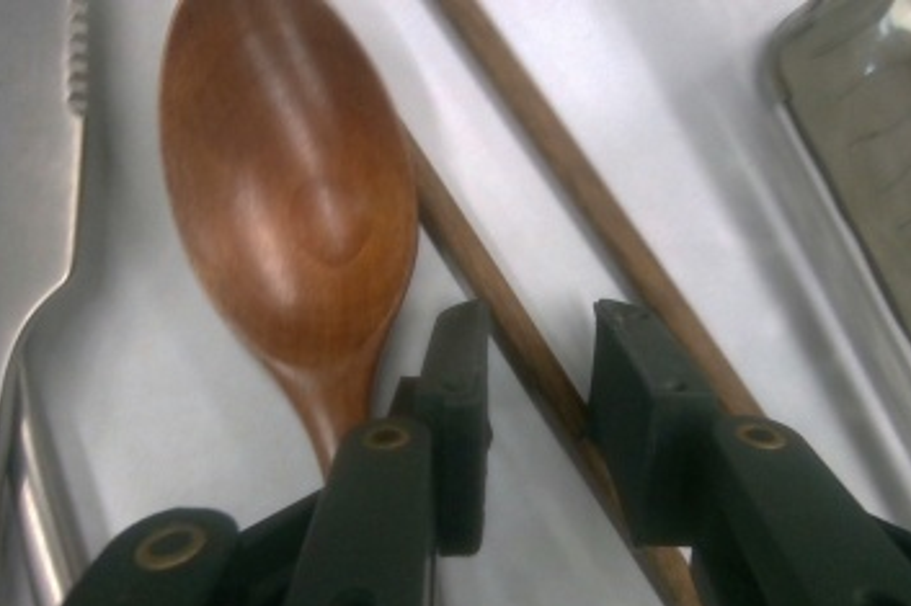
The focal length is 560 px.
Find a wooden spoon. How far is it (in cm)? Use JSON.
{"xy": [285, 158], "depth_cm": 8.7}
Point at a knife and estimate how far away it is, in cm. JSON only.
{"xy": [24, 104], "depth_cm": 8.8}
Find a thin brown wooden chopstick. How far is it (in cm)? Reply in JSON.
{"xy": [522, 96], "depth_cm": 10.9}
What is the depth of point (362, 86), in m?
0.089
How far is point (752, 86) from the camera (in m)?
0.117
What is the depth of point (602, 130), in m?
0.114
